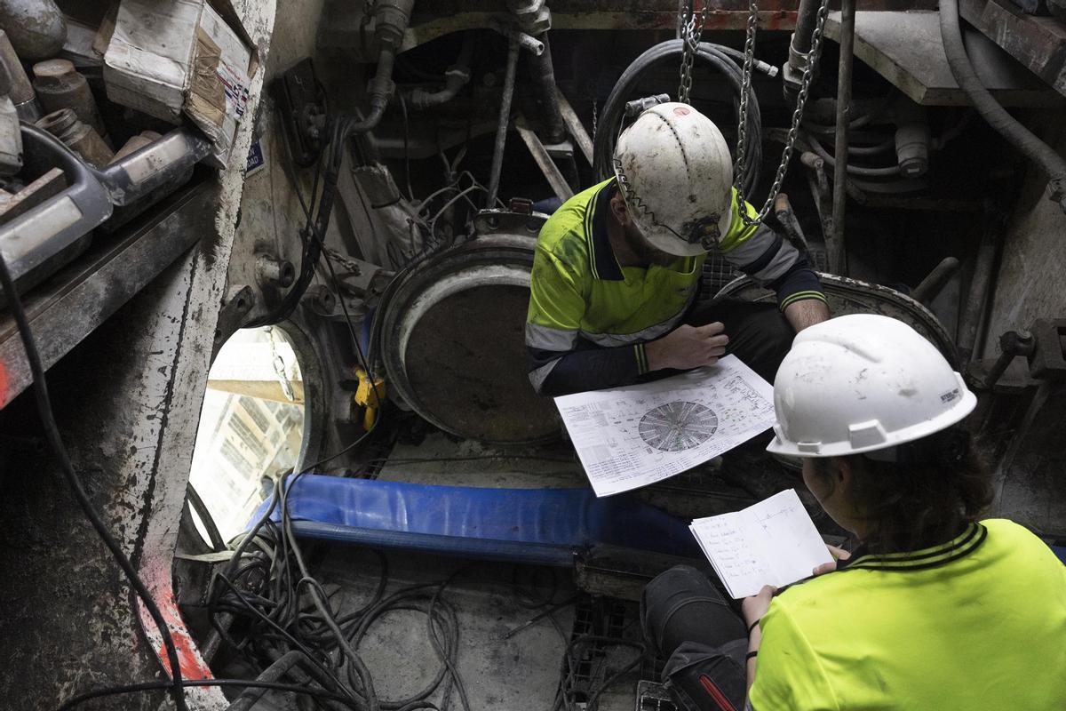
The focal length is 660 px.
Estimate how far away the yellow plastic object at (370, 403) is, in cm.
336.7
